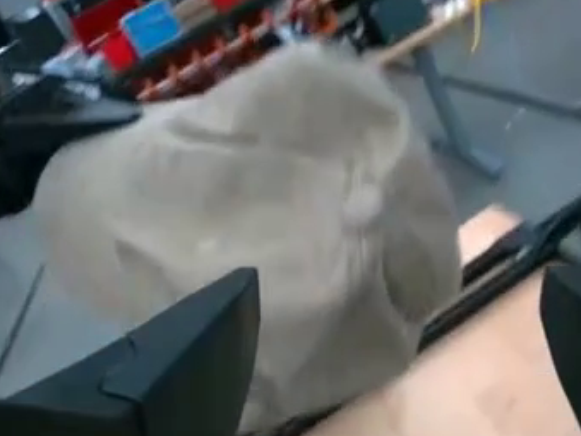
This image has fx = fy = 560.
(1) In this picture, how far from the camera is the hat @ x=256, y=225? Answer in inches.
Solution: It's roughly 9.7 inches from the lens.
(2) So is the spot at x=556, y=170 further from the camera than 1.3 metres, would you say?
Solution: Yes
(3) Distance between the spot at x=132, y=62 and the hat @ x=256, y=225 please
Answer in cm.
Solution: roughly 209.3 centimetres
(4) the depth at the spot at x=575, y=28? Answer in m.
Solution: I'd say 3.298 metres.
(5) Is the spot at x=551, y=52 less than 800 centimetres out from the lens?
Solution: Yes
